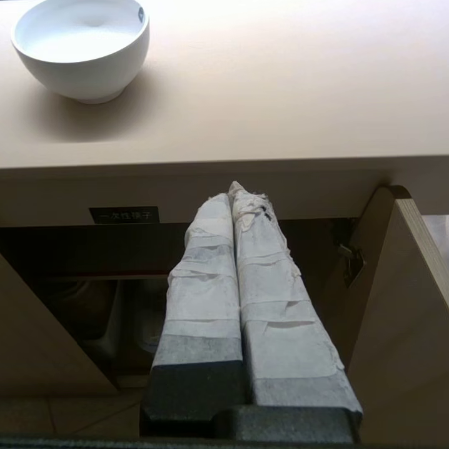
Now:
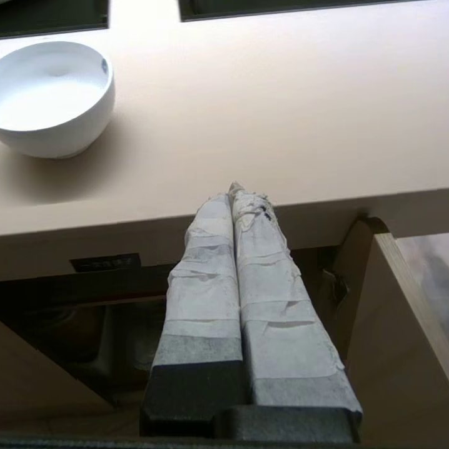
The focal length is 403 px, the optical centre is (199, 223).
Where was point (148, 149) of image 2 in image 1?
[176, 101]
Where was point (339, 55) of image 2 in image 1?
[371, 29]
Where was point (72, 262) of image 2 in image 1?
[91, 211]
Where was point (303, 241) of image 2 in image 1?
[319, 210]
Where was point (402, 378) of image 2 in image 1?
[415, 349]
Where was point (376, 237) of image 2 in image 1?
[397, 202]
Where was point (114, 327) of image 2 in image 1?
[124, 308]
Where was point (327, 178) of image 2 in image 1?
[352, 137]
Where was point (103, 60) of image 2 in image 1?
[140, 9]
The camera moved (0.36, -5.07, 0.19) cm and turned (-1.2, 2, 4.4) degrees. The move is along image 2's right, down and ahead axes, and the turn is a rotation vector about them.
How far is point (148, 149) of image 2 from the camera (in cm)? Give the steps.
Match in image 1: (176, 101)
Lens distortion: small
With the camera's turn undone = (176, 101) rotated by (1.2, -2, -4.4) degrees = (152, 94)
Disparity in y = 94 - 149 = -55 px
Pixels from centre = 94 - 223 = -129 px
Depth = (focal length * move down - pixels from centre * move ahead) / disparity = (403 * (-5.07) - (-129) * 0.19) / (-55) = (-2043.21 - (-24.51)) / (-55) = -2018.7 / (-55) = 36.7 cm
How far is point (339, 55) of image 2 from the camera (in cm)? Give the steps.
Match in image 1: (371, 29)
Lens distortion: small
With the camera's turn undone = (371, 29) rotated by (1.2, -2, -4.4) degrees = (341, 9)
Disparity in y = 9 - 55 = -46 px
Pixels from centre = 9 - 223 = -214 px
Depth = (focal length * move down - pixels from centre * move ahead) / disparity = (403 * (-5.07) - (-214) * 0.19) / (-46) = (-2043.21 - (-40.66)) / (-46) = -2002.55 / (-46) = 43.5 cm
